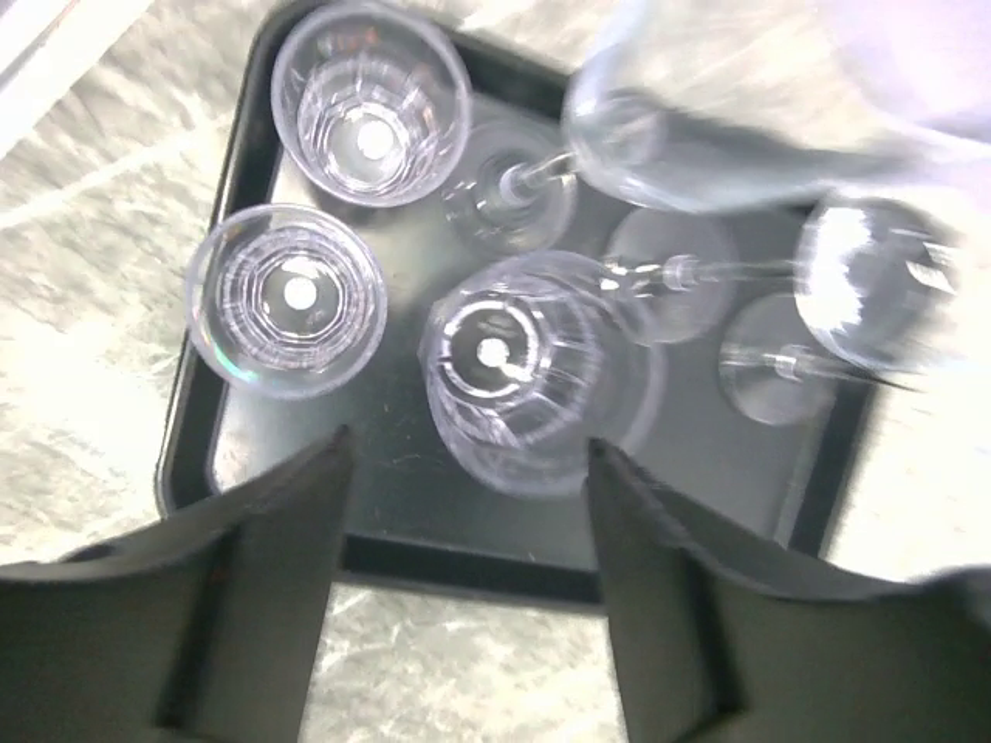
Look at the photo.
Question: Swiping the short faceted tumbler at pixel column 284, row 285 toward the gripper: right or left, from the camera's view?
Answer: right

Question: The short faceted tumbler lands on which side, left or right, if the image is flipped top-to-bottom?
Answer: left

